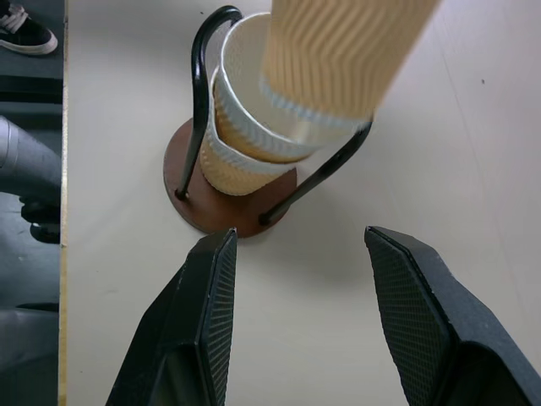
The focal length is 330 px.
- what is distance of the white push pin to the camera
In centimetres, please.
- The camera can't see the white push pin from here.
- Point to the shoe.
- (x=20, y=30)
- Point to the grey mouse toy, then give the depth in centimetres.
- I don't see the grey mouse toy anywhere in the frame.
